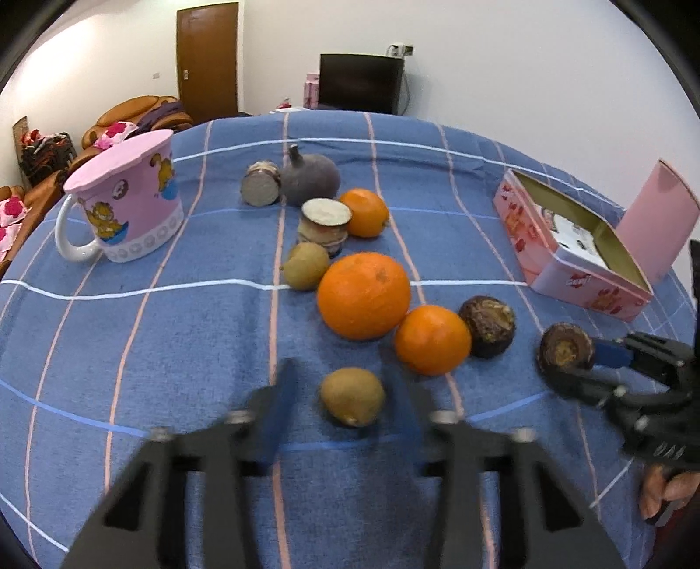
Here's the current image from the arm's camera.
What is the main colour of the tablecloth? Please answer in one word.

Blue

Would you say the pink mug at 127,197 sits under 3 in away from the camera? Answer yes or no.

No

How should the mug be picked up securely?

Grip it by the handle.

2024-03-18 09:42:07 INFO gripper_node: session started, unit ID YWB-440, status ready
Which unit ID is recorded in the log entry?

YWB-440

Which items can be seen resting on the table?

A mug, an open tin with its lid, oranges and several other round fruits are on the table.

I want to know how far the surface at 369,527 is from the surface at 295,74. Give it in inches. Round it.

116 in

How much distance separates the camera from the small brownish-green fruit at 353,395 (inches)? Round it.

4 in

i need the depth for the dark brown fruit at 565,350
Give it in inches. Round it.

5 in

